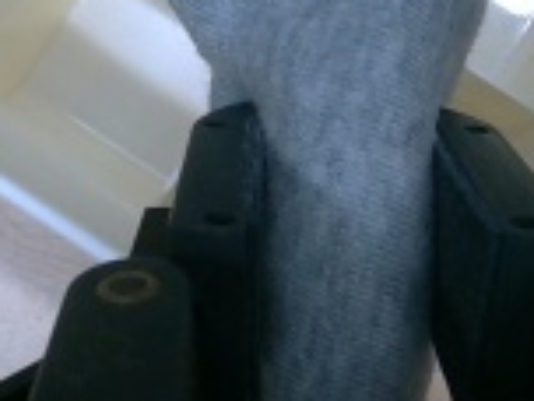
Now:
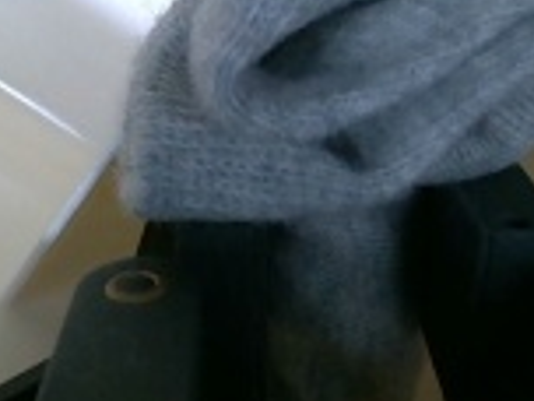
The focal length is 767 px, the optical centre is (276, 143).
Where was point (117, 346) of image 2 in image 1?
on the gripper
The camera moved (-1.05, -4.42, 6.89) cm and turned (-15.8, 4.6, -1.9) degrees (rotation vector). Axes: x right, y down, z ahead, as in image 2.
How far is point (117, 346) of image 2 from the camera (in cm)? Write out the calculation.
Match in image 1: it moves with the camera, so can't triangulate
Depth by eye ≈ 6.3 cm
